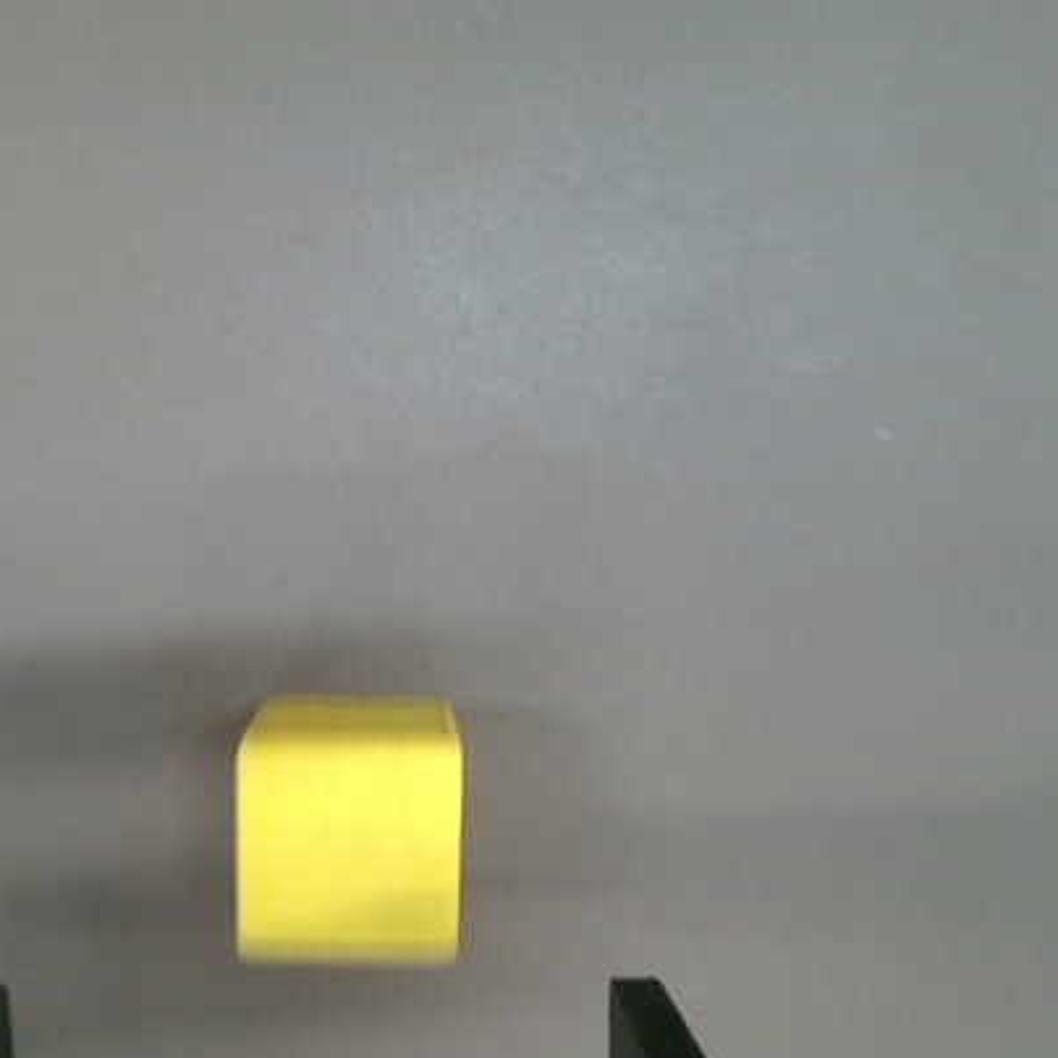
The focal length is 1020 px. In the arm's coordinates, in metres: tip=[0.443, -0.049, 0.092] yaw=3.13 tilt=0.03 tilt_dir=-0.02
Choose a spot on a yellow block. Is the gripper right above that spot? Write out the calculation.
Yellow block: pixel (352, 784)
Spot straight below the gripper: (326, 917)
Offset right in the image ≈ 0.005 m
Offset up in the image ≈ 0.027 m
Image right, in the arm's axes = (cos(yaw), sin(yaw)) = (cos(3.13), sin(3.13)) = (-1.000, 0.012)
Image up, in the arm's axes = (-sin(yaw), cos(yaw)) = (-0.012, -1.000)
Move = offset right × image right + offset up × image up = 0.005 × (-1.000, 0.012) + 0.027 × (-0.012, -1.000) = (-0.005, -0.027) m
New position = tip + move = (0.443, -0.049) + (-0.005, -0.027) = (0.438, -0.076) m
Distance to move = √((-0.005)² + (-0.027)²) = 0.027 m
Lined up (within 0.02 m)? 0.027 ≥ 0.02, so no
